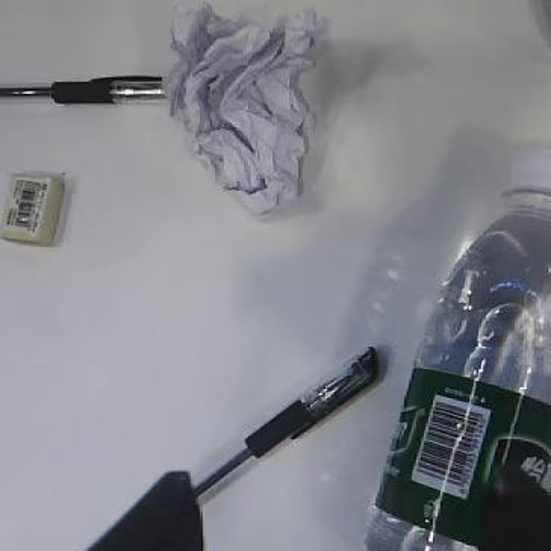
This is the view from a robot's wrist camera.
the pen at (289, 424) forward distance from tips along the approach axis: 0.17 m
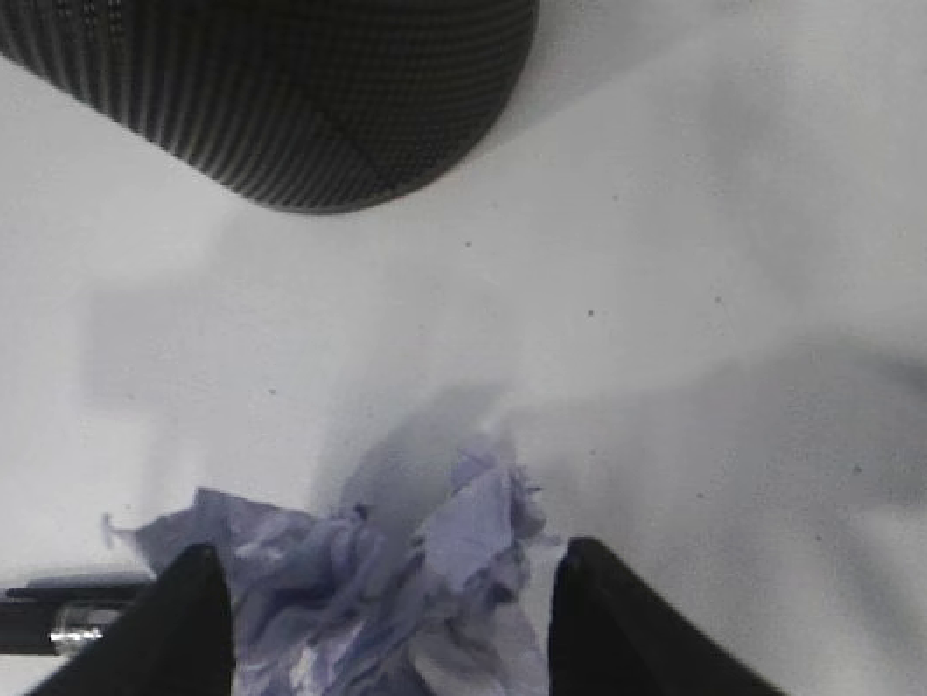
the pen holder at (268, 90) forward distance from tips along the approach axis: 0.01 m
